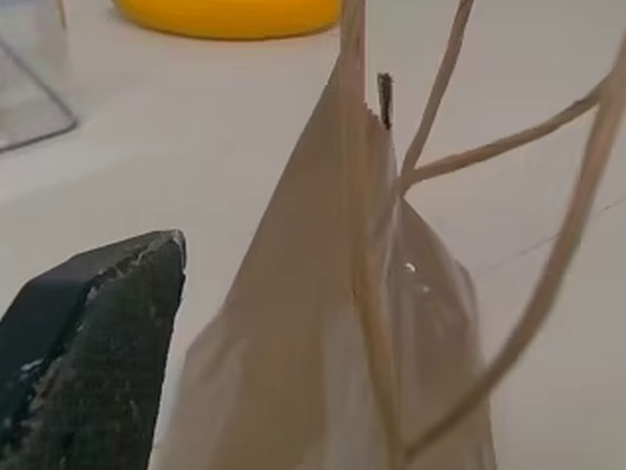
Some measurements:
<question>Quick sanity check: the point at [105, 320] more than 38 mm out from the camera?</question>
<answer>yes</answer>
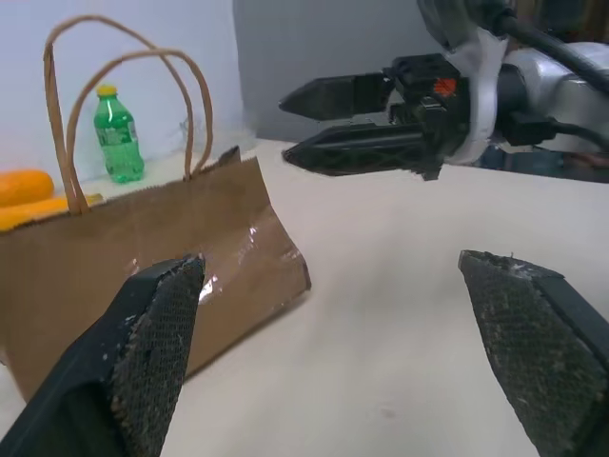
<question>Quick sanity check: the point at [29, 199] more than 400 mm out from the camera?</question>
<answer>yes</answer>
